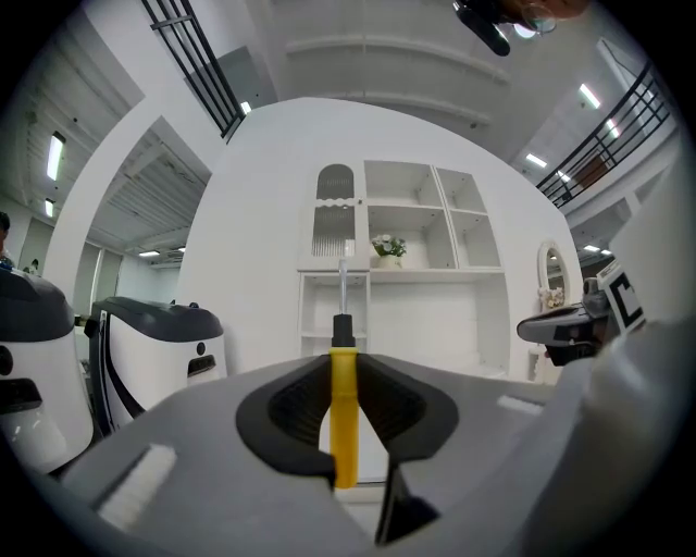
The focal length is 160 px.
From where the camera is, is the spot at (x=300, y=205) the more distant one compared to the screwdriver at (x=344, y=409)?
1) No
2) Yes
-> 2
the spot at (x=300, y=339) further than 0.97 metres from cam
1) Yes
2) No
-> 2
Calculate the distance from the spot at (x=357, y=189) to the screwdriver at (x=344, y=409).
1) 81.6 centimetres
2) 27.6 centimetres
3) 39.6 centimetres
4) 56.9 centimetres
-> 1
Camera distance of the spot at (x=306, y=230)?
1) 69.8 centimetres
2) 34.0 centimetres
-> 1
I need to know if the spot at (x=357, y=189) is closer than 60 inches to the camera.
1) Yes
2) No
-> 1
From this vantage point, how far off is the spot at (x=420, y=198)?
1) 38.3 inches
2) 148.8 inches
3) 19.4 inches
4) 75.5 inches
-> 1
